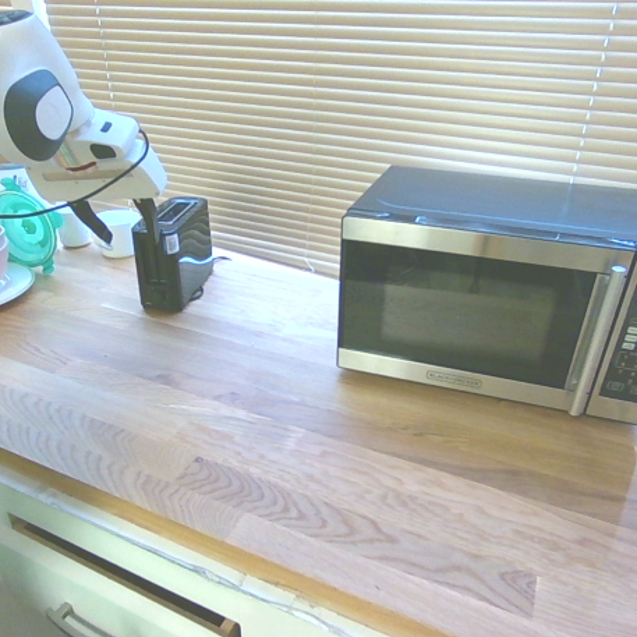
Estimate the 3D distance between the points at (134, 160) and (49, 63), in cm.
14.2
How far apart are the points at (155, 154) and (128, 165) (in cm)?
4.2
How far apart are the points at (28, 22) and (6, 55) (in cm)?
5.0
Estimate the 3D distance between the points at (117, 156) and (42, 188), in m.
0.170
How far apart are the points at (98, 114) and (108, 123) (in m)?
0.020
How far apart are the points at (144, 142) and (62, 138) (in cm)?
13.3
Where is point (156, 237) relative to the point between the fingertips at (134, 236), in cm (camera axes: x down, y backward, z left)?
0.6, 2.3, -4.2
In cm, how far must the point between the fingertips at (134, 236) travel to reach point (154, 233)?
5.0
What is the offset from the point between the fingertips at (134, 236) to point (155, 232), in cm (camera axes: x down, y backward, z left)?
-0.1, 3.2, -4.3
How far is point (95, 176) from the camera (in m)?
0.775
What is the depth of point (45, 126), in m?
0.611
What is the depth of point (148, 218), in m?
0.836
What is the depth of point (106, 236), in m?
0.888
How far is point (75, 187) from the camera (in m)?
0.799
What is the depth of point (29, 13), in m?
0.617
